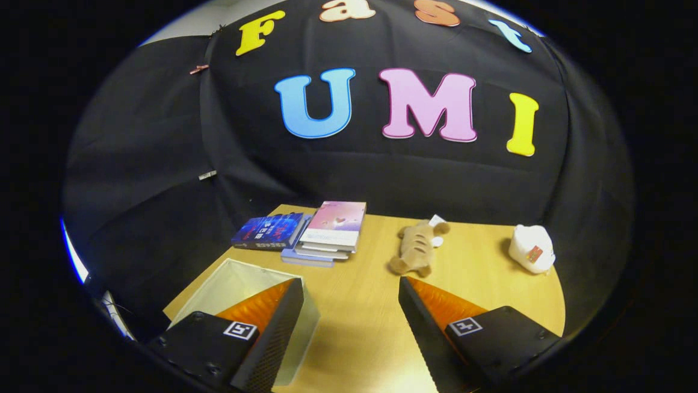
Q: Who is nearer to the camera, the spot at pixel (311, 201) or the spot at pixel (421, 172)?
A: The spot at pixel (421, 172)
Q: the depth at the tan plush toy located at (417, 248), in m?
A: 0.488m
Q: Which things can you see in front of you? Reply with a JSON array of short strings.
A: ["colourful letters", "black cloth backdrop", "table", "books", "tan plush toy", "white plush-like object", "pale open box", "gripper fingers"]
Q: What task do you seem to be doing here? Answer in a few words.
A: Probably picking up and sorting tabletop objects
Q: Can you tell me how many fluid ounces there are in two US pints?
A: There are 32 US fluid ounces in two US pints.
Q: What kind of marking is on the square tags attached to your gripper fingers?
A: A black-and-white square pattern
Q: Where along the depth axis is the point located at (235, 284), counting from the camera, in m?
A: 0.361m
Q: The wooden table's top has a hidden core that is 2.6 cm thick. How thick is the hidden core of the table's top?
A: The hidden core of the table's top is 2.6 cm thick.
